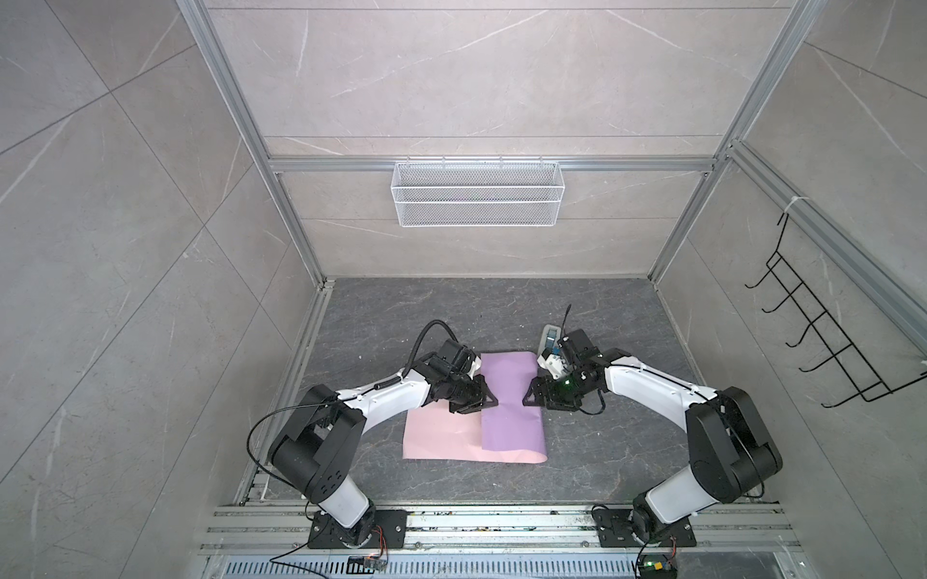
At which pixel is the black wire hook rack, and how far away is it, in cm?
(842, 365), 64.1 cm
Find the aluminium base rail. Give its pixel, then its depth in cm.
(443, 541), 74.3 cm
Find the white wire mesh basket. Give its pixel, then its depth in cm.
(422, 200), 95.2 cm
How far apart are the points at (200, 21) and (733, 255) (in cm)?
131.1
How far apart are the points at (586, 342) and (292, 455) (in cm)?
57.2
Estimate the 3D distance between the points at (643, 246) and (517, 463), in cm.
81.3
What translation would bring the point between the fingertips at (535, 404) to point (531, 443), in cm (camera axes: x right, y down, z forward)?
-2.3, 6.7, -7.7
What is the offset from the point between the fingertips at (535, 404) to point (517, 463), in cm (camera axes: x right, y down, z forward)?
-5.1, 13.1, -3.9
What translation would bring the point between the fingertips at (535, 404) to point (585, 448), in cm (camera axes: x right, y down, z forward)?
12.0, 10.3, -1.3
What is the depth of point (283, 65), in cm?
77.3
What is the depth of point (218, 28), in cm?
72.4
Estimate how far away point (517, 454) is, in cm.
84.9
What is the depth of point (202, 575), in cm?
71.4
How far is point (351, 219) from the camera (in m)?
1.08
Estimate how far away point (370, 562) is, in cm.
71.3
